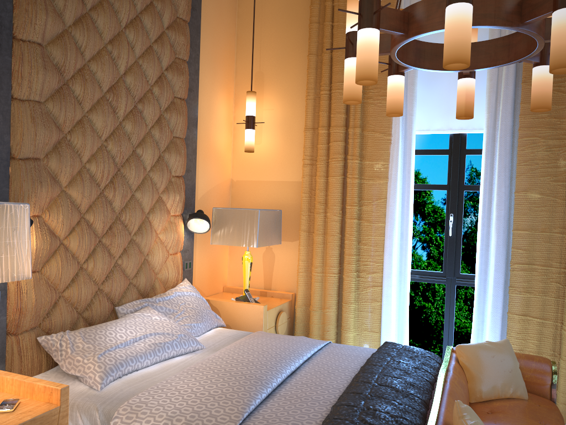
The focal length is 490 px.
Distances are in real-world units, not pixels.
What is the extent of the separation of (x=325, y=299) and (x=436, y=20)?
265 centimetres

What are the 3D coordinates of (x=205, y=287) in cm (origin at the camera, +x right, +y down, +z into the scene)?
(-68, 57, 431)

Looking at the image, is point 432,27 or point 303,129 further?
point 303,129

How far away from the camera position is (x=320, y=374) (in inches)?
104

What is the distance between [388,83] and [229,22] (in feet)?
8.14

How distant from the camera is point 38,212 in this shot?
2549mm

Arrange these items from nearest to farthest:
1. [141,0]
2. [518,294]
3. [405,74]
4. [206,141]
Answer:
[141,0], [518,294], [405,74], [206,141]

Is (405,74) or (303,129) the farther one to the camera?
(303,129)

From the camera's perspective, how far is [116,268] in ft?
10.2

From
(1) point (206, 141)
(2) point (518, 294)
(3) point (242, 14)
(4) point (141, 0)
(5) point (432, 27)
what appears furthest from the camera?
(3) point (242, 14)

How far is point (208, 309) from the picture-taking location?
3566 millimetres

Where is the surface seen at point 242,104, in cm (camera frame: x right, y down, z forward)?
(-38, -111, 460)

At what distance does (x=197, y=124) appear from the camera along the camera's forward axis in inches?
156

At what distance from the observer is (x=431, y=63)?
238 centimetres

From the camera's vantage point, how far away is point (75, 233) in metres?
2.78

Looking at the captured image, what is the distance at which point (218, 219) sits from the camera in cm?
393

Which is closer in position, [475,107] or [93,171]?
[93,171]

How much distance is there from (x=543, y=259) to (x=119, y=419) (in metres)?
3.02

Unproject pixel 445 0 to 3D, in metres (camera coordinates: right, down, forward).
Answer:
(0.61, -0.83, 1.84)

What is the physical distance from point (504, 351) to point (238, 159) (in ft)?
9.18

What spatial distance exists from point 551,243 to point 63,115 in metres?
3.33

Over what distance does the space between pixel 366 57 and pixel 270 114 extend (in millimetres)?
2678

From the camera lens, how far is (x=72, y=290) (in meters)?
2.78
